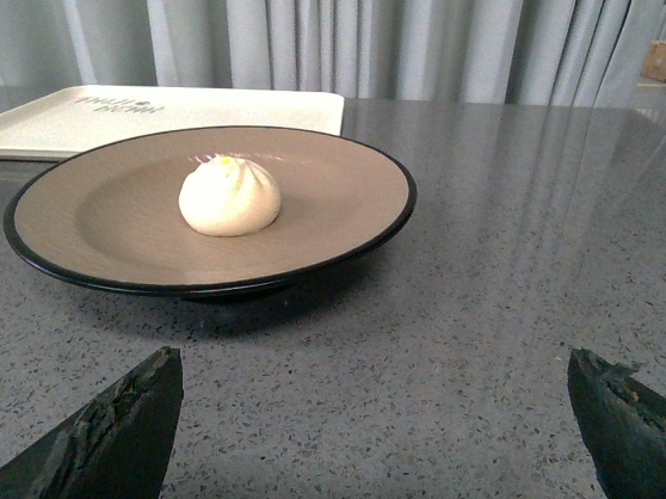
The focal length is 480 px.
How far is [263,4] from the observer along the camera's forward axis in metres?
0.637

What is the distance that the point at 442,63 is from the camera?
69.1 cm

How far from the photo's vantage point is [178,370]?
0.101m

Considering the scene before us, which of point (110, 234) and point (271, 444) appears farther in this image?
point (110, 234)

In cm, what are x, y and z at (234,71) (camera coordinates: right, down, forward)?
(-14.5, -26.2, 69.7)

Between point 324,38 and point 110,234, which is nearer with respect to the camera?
point 110,234

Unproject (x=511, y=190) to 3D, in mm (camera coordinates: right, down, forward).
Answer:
(151, -50, 405)

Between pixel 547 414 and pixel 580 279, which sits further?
pixel 580 279

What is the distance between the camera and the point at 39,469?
6.4cm

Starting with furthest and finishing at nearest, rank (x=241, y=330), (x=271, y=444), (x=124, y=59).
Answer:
(x=124, y=59) > (x=241, y=330) > (x=271, y=444)

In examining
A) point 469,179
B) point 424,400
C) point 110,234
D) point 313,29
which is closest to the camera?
point 424,400

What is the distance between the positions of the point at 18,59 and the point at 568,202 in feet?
2.611

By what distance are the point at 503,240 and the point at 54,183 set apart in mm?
284

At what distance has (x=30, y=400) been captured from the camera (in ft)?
0.634

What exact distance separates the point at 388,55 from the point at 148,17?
1.137 ft

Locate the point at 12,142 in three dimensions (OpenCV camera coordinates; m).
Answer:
(-0.333, -0.111, 0.486)

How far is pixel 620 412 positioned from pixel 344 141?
28.3cm

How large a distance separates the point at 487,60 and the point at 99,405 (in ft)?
2.328

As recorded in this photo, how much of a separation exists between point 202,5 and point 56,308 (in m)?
0.557

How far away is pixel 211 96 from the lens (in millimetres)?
657

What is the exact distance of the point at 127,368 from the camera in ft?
0.691

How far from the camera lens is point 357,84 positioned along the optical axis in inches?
27.27

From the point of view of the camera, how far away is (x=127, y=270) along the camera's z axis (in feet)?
0.666
